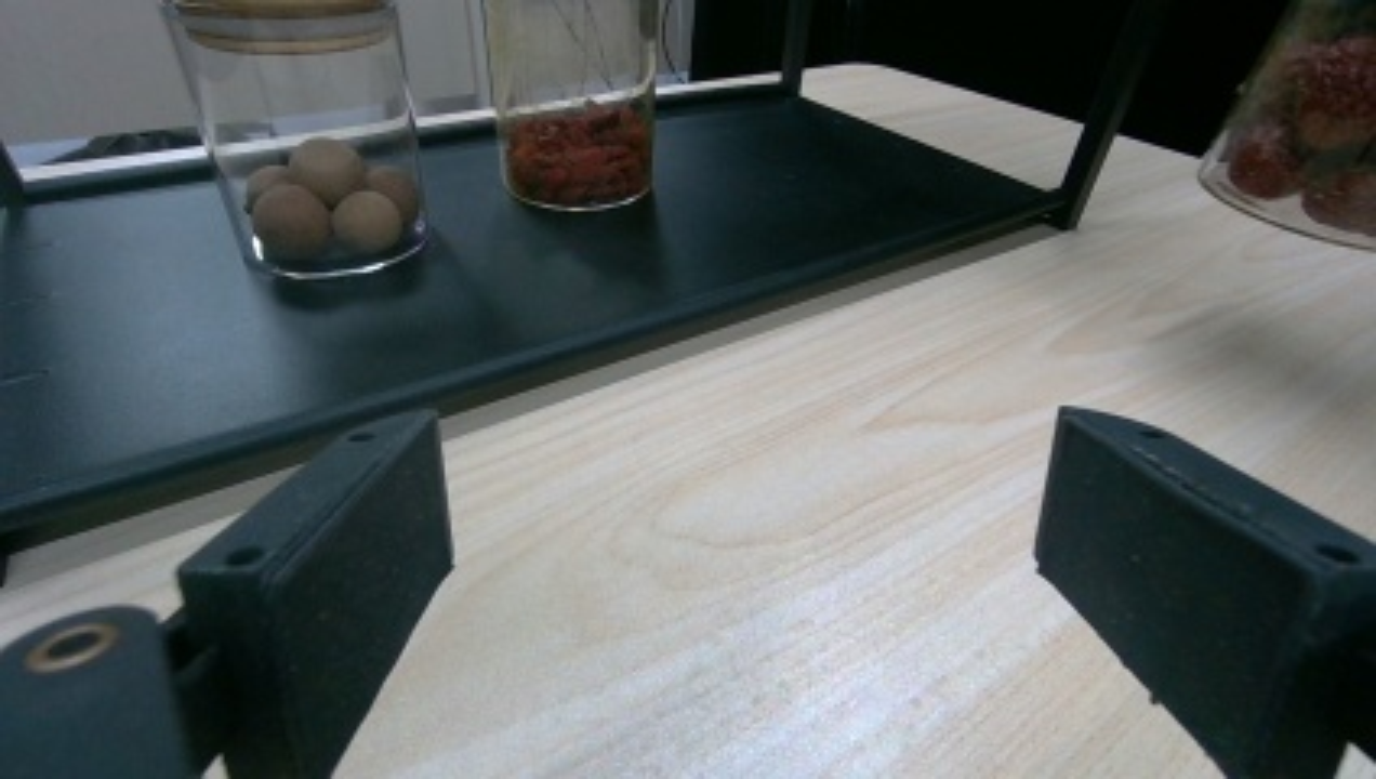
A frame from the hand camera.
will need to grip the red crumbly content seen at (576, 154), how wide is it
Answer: Probably around 3.5 centimeters.
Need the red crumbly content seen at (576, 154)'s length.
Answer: Maybe 5.8 centimeters.
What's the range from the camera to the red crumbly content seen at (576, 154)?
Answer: 27.4 centimeters.
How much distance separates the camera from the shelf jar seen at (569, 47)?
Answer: 25.0 centimeters from the camera.
